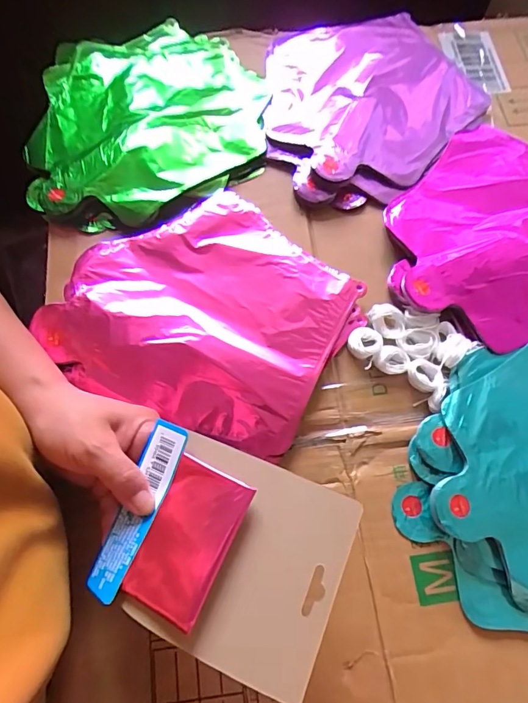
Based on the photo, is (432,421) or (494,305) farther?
(494,305)

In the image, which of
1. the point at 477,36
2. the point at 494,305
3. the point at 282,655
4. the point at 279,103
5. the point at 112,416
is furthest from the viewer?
the point at 477,36

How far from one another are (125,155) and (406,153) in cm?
28.3

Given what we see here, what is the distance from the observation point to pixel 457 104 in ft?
1.51

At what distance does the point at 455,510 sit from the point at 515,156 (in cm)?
36.0

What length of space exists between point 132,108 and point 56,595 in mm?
468

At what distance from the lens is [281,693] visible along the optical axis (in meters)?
0.23

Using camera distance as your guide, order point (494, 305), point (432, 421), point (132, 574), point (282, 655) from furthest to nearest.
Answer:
point (494, 305) → point (432, 421) → point (132, 574) → point (282, 655)

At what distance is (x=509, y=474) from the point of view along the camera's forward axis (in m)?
0.32

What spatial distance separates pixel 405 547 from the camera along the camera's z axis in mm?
318

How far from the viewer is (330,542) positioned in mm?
257

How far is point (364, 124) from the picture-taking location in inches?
17.52

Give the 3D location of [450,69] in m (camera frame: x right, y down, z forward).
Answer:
(0.211, -0.321, 0.484)

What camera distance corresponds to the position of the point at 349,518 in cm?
26.2

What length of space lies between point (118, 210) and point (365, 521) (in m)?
0.35

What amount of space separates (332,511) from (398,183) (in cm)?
32.2

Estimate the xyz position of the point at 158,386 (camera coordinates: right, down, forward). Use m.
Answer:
(-0.086, 0.029, 0.349)

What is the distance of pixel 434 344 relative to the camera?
36.1 centimetres

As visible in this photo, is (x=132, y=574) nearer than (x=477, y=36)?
Yes

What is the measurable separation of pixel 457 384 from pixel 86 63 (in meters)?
0.52

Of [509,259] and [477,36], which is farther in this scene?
[477,36]

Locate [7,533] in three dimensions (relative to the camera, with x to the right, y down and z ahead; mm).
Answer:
(-147, 104, 245)

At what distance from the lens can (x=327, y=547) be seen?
0.842 ft
